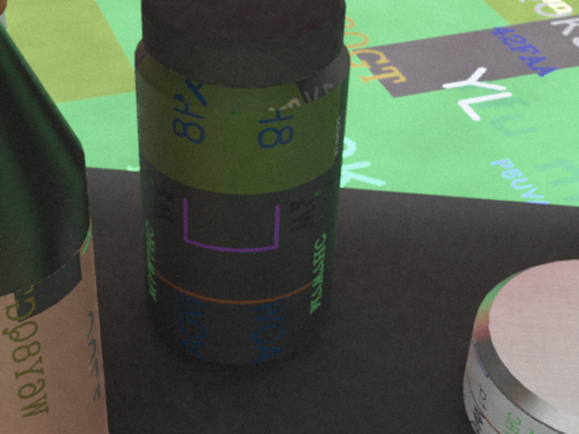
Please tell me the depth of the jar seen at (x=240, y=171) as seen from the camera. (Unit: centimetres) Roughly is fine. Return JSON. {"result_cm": 33}
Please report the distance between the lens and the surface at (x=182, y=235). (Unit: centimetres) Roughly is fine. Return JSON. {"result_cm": 35}
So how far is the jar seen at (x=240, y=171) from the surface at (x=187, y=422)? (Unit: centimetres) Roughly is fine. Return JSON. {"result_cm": 9}
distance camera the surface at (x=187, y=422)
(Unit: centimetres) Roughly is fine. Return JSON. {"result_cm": 36}
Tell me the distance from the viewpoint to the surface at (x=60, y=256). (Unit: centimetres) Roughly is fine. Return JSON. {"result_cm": 26}
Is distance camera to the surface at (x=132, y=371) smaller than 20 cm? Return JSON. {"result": false}
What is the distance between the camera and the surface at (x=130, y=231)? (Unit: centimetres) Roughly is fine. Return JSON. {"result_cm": 44}
